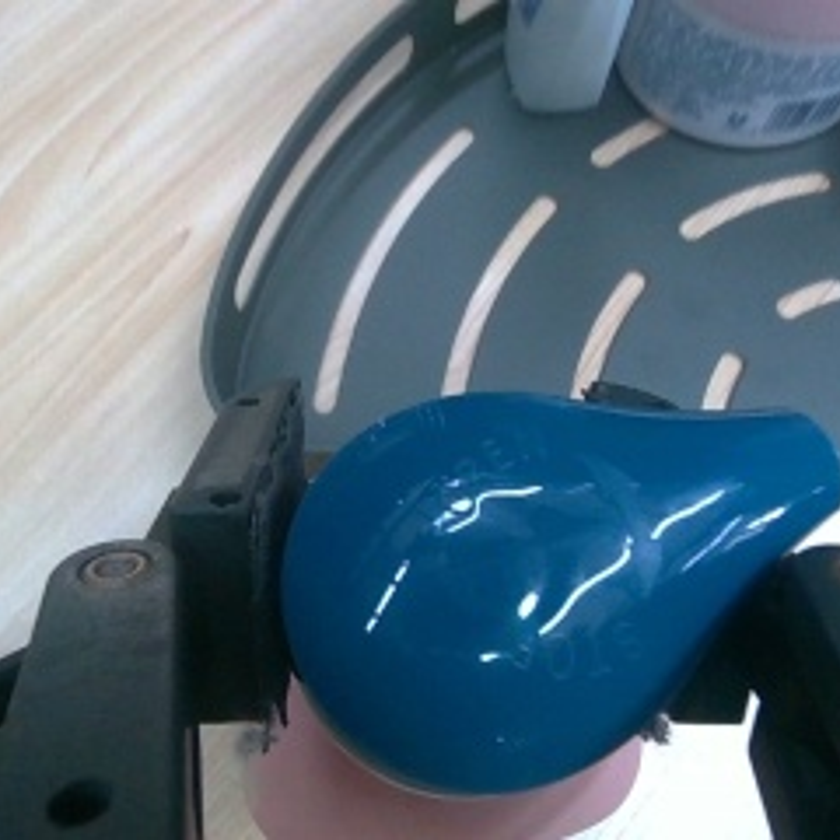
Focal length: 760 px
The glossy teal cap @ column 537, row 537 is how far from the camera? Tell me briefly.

About 75 mm from the camera.

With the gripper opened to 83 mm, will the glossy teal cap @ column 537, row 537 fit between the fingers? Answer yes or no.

Yes.

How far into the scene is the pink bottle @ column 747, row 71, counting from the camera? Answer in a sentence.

That's 231 mm.

